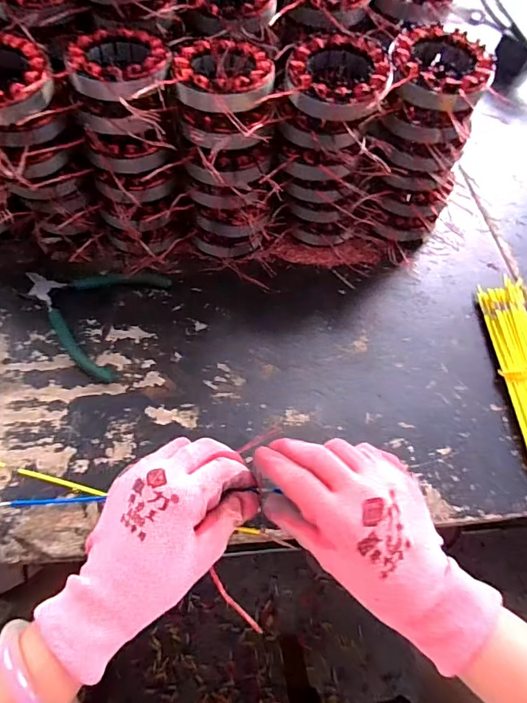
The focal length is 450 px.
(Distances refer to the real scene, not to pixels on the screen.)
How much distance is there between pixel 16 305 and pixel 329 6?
16.73 inches

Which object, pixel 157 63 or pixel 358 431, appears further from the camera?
pixel 358 431

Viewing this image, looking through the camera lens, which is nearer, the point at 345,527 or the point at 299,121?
the point at 345,527

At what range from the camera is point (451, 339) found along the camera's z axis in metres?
0.471

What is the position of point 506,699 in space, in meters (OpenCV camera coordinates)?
(0.139, 0.199, 0.293)

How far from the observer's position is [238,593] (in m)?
0.853

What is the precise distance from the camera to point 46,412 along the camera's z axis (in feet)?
1.281

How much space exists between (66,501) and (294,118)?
1.218ft

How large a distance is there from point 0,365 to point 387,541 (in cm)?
35.4

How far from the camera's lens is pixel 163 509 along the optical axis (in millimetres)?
280

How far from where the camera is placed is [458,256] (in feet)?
1.681

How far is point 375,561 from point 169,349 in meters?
0.250

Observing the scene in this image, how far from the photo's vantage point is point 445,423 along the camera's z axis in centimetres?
42.9

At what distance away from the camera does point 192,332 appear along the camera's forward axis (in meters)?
0.442

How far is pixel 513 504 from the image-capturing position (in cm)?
40.3

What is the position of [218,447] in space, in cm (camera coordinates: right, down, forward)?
(-3.3, 6.6, 32.8)

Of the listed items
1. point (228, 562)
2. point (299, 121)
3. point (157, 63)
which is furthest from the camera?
point (228, 562)

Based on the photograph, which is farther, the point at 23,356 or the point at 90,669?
the point at 23,356

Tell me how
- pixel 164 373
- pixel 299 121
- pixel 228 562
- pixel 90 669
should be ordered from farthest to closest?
pixel 228 562 → pixel 164 373 → pixel 299 121 → pixel 90 669

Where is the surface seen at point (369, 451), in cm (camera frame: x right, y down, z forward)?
(7.1, 6.6, 32.0)

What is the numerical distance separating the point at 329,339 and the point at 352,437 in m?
0.100

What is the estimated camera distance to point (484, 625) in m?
0.283

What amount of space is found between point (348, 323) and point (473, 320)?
0.429ft
